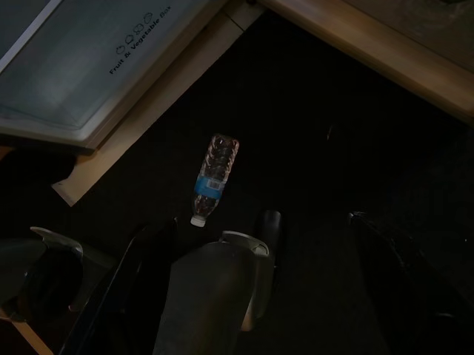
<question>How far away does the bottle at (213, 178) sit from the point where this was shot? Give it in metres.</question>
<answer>about 0.620 m</answer>
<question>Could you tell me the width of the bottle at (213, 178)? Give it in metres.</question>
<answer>about 0.059 m</answer>
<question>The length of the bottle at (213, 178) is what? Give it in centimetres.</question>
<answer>about 20.2 cm</answer>
